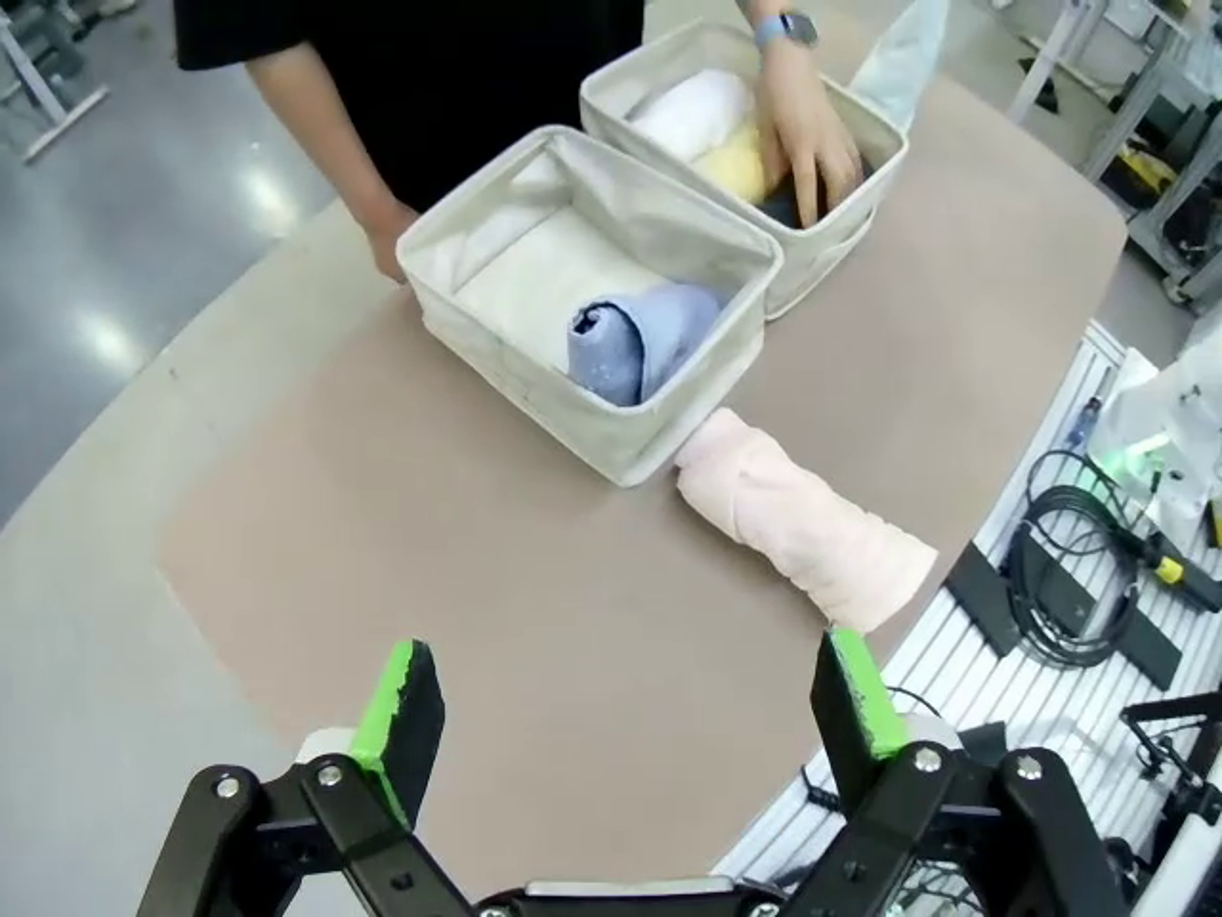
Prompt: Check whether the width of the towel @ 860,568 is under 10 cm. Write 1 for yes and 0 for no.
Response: 1

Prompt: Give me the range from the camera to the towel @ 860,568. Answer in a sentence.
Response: Seen from the camera, the towel @ 860,568 lies at a depth of 51.4 cm.

